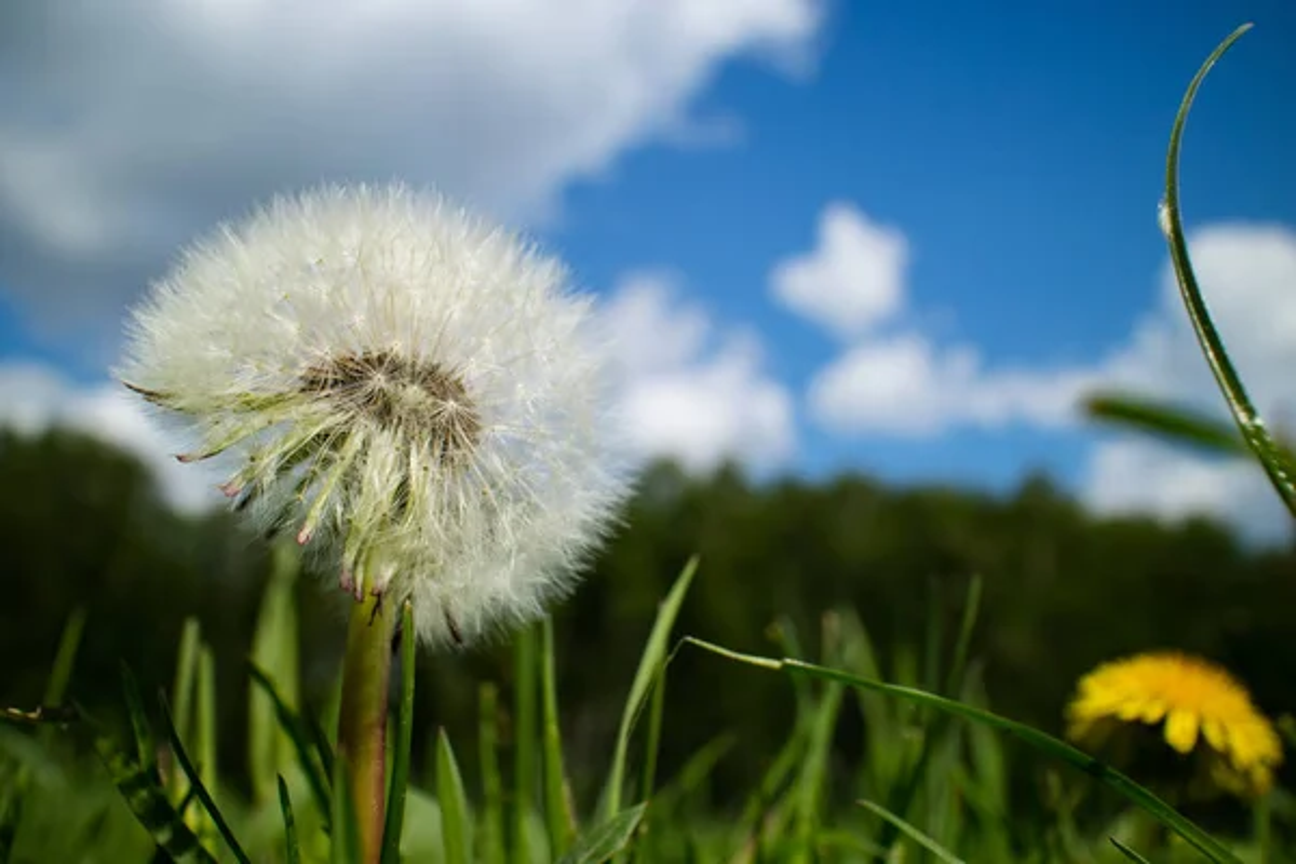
Straight-line distance, the green leaf at <644, 683> to the surface at <433, 312>: four centimetres.
Straight-line distance, the dandelion seed at <396, 398> to the surface at <227, 327>: two centimetres.
Straight-line distance, the surface at <1208, 707> to the surface at <180, 316>: fifteen centimetres.
Between the surface at <1208, 707> and the green leaf at <644, 683>, the nearer to the camera turns out to be the green leaf at <644, 683>.
The range from the camera to the dandelion seed is seventeen centimetres.
The surface at <227, 327> has a depth from the camera of seventeen centimetres.
In camera coordinates, the surface at <180, 316> has a depth of eighteen centimetres.
